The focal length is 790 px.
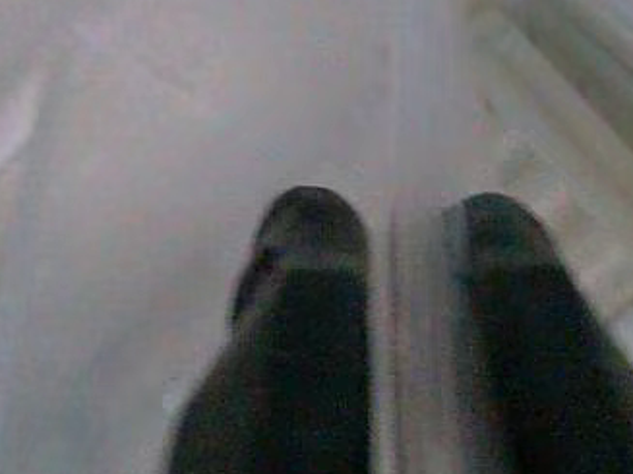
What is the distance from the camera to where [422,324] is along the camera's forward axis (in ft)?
0.262

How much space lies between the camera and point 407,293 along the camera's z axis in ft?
0.273

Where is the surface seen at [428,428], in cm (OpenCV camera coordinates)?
(1.0, 1.7, 7.2)

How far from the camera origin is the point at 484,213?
0.089 metres

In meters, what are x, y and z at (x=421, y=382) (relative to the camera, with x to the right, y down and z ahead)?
(0.010, 0.014, 0.075)

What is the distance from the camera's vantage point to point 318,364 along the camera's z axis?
66mm

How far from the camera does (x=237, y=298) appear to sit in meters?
0.089

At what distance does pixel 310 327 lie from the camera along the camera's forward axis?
69 mm

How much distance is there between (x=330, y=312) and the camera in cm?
7.1

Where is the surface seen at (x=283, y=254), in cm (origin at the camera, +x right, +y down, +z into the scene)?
(-0.3, 0.2, 8.2)

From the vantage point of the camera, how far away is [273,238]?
8.7 cm

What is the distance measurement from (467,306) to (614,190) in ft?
0.813

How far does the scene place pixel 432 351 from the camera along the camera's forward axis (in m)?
0.077
